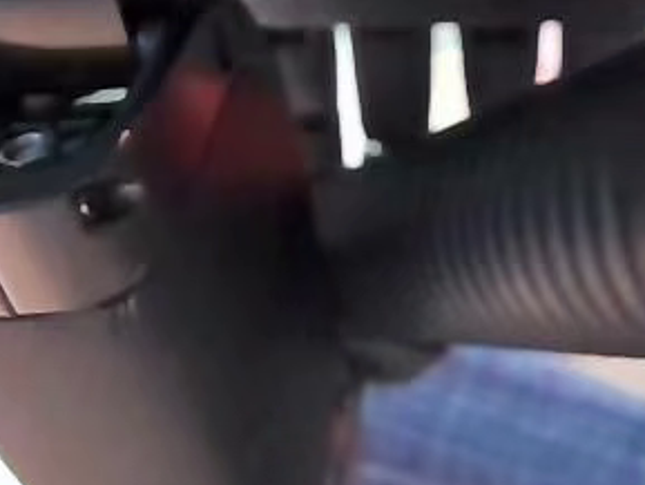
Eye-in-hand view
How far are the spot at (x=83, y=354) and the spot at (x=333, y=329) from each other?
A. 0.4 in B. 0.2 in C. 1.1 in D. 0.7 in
C.

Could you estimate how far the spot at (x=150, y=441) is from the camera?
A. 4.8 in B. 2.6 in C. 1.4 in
B.

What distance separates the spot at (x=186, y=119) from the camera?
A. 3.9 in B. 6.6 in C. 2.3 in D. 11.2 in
C.

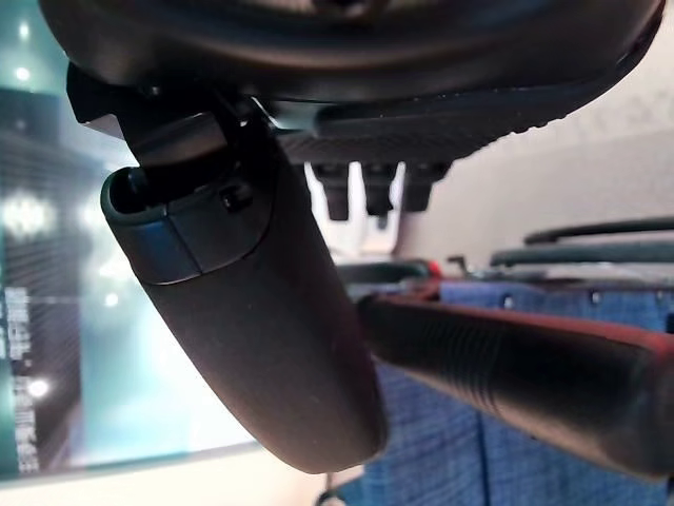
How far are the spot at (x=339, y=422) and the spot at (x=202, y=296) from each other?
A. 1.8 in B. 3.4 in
A.

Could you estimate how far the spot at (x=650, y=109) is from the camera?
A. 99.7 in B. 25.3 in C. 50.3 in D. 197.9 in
B.

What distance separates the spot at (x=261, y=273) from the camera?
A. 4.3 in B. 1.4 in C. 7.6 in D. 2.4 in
D.

